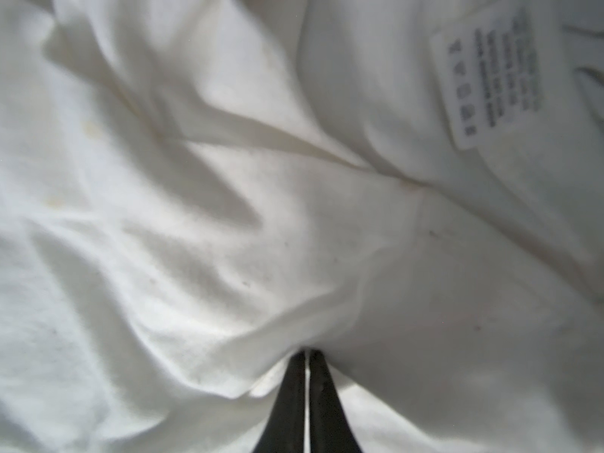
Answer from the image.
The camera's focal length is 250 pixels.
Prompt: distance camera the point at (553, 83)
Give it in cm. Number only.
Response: 6.2

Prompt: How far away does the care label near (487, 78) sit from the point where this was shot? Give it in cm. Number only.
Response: 6.4

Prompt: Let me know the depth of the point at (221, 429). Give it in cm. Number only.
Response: 10.2

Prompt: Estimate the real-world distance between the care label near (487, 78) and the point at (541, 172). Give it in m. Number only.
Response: 0.030

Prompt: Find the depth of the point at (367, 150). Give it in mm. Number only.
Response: 74

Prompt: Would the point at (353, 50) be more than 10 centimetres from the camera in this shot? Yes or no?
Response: no

